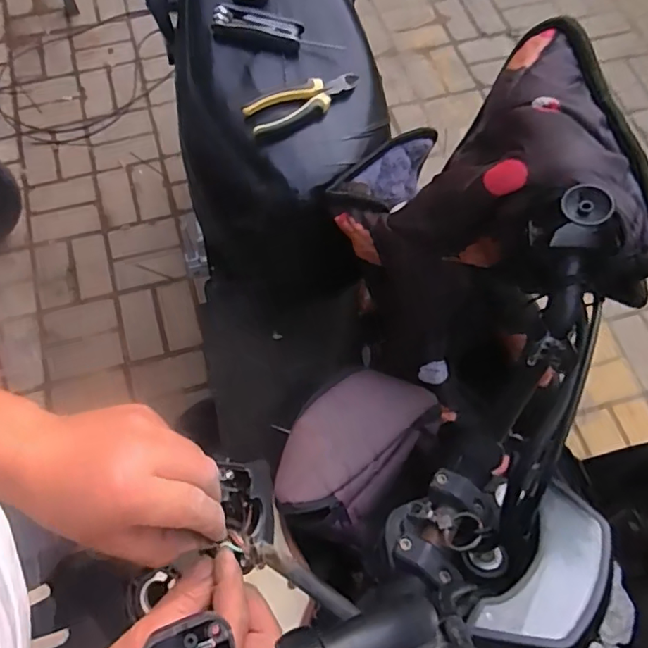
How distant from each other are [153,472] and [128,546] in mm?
48

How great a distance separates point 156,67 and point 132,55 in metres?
0.095

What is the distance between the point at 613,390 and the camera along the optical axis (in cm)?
139.4

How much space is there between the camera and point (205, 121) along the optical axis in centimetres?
71.2

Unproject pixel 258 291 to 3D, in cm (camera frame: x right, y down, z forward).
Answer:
(-12.3, -6.0, 98.1)

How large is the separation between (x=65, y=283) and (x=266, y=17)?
94.9 cm

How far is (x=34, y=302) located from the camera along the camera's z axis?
132.9 centimetres

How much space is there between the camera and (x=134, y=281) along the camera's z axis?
54.00 inches

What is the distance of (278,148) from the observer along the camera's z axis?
0.680m

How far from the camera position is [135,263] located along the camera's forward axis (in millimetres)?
1387

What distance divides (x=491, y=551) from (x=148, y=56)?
1.699 metres

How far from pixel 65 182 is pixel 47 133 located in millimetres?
183

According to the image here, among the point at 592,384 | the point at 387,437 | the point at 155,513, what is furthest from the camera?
the point at 592,384

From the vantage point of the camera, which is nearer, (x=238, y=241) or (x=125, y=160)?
(x=238, y=241)

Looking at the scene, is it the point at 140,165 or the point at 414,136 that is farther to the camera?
the point at 140,165

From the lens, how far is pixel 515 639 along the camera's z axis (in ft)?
1.260

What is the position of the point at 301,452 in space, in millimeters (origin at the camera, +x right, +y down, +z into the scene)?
(-27, 137, 582)

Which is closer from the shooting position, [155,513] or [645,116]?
[155,513]

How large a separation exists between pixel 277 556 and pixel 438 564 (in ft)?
0.603

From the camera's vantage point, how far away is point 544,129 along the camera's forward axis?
444mm

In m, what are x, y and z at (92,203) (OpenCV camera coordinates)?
(-0.658, -0.340, 1.450)

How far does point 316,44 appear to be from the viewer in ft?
2.293

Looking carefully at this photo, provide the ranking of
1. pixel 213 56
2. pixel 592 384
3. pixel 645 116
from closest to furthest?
pixel 213 56
pixel 592 384
pixel 645 116
